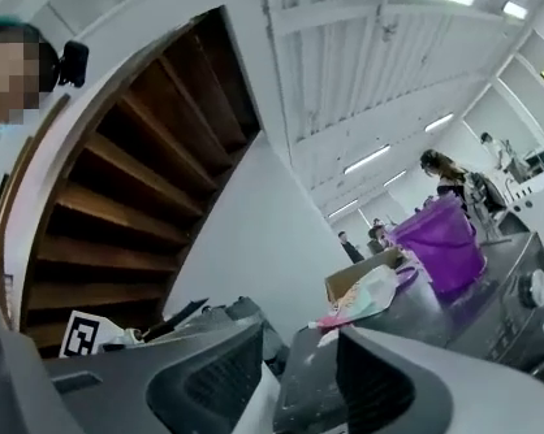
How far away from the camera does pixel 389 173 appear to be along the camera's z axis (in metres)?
4.289

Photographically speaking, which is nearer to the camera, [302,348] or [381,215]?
[302,348]

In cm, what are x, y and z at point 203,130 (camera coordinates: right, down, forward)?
(-50.6, -63.1, 139.1)

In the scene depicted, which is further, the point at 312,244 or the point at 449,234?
the point at 312,244

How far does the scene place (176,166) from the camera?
1365mm

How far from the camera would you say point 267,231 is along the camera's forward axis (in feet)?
5.659

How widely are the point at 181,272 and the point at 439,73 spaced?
180.58 inches

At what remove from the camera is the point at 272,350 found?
1.071 m

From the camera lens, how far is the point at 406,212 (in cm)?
417.4

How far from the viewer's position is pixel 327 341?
43.1 centimetres

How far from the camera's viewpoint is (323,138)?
275.8 centimetres

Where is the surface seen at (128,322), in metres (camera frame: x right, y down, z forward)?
(-1.220, 0.837, 1.351)

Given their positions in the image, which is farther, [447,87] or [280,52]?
[447,87]

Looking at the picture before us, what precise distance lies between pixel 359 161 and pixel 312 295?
9.487 ft

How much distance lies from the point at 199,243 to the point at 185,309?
3.925 ft

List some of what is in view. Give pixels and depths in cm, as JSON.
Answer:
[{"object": "purple bucket", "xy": [448, 242], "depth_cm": 27.6}]

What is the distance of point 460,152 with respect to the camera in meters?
3.549

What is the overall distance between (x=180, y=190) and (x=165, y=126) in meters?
0.524
